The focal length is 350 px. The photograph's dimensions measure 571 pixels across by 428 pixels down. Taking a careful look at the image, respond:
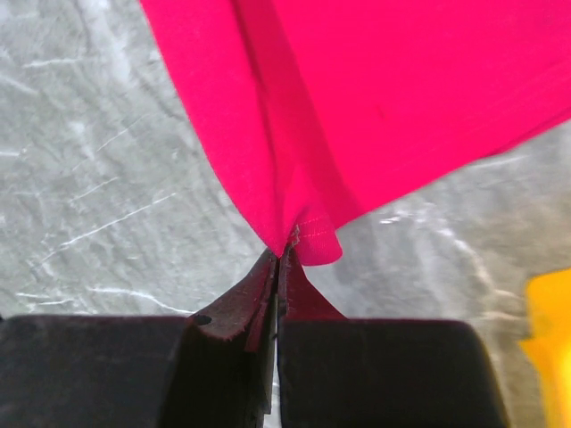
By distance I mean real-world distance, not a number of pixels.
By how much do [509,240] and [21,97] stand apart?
11.21 inches

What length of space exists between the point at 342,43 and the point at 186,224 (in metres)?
0.132

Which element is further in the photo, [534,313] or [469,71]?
[534,313]

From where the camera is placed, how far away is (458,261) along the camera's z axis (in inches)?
7.95

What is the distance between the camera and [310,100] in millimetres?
178

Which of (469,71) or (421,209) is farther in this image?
(421,209)

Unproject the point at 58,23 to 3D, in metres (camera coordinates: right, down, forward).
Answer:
(-0.121, -0.097, 0.179)

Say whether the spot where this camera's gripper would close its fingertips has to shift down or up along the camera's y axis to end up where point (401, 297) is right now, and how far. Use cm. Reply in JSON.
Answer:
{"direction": "down", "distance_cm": 3.3}

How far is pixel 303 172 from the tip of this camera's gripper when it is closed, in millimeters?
57

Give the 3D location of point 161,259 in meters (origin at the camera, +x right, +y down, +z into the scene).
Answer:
(-0.083, 0.030, 0.221)

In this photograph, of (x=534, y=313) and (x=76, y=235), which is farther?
(x=76, y=235)

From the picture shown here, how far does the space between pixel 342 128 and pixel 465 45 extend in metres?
0.068

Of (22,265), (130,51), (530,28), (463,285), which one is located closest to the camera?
(530,28)

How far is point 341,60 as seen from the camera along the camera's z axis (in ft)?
0.561

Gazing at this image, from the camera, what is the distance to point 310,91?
177 mm

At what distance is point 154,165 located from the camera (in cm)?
20.0

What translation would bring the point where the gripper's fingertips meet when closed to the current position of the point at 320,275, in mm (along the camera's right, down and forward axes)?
(23, 20, 64)

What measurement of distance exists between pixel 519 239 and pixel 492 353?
79 millimetres

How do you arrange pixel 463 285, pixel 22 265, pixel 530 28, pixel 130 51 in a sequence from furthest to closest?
pixel 22 265 → pixel 463 285 → pixel 130 51 → pixel 530 28

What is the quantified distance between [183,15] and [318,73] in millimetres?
72

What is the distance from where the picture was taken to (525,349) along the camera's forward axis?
0.198 m

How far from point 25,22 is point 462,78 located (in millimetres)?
224

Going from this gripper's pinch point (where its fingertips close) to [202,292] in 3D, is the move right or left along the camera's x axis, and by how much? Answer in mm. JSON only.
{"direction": "left", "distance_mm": 52}

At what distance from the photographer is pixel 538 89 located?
0.166 m

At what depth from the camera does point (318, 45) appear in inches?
6.69

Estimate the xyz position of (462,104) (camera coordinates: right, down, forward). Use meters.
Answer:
(0.084, -0.053, 0.172)

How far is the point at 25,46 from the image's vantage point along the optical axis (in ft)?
0.607
